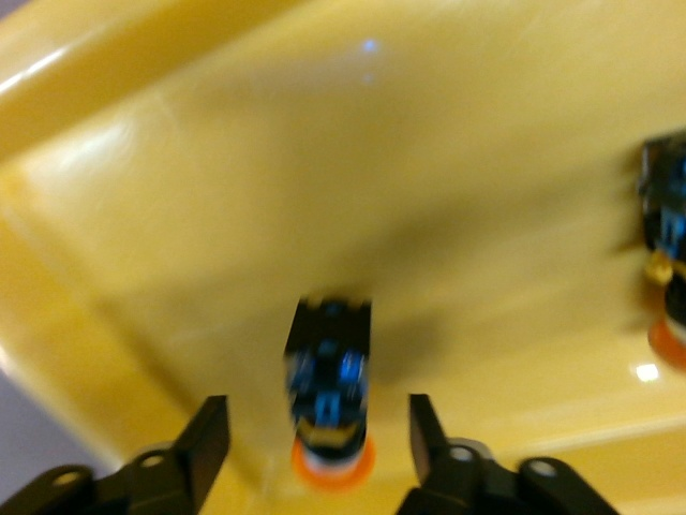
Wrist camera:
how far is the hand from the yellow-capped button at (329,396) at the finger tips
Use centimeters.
About 1.9 centimeters

